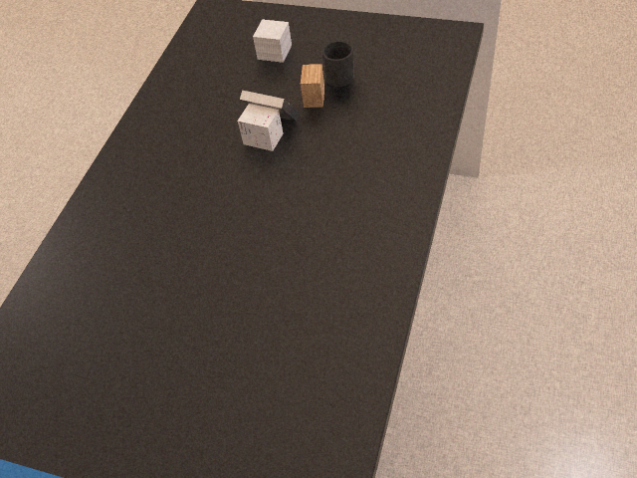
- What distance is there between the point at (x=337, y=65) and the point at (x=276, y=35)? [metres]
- 0.14 m.
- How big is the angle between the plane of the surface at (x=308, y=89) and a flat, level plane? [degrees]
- 89 degrees.
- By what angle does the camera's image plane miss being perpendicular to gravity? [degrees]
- 37 degrees.
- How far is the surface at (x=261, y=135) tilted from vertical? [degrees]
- 0 degrees.
